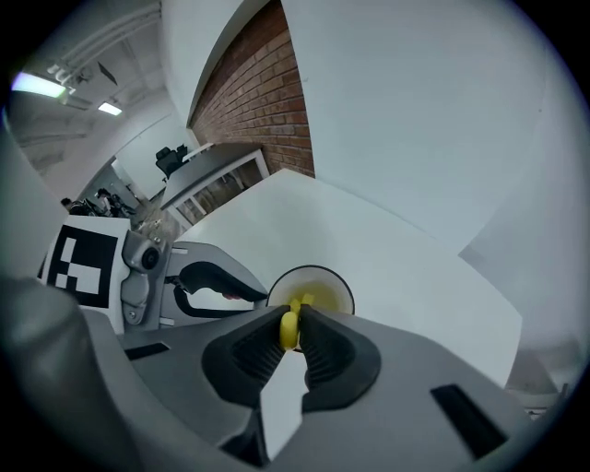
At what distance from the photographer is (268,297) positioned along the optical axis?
0.128 m

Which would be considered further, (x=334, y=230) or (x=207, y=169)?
(x=207, y=169)

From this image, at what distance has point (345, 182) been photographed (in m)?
0.326

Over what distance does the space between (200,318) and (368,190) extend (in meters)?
0.355

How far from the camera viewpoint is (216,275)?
0.135 metres

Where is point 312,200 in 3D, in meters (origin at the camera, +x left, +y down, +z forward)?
(-0.044, -0.088, 0.341)

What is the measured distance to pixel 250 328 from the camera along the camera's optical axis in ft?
0.230

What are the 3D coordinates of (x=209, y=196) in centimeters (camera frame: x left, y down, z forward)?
(144.7, -65.3, 209.4)

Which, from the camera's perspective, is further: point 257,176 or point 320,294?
point 257,176

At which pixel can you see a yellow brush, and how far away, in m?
(291, 328), 0.094 m

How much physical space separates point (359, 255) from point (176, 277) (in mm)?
255

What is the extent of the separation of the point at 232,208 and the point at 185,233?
0.172 metres

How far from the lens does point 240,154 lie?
81.6cm

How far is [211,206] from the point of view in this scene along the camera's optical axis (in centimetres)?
187.9

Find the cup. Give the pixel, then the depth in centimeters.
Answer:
(324, 283), 13.1 centimeters

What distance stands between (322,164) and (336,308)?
34.8cm

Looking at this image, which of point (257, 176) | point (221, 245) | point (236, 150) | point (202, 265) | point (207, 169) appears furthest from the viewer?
point (257, 176)

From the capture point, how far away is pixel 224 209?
0.395 meters

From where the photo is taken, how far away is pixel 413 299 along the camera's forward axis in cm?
16.2
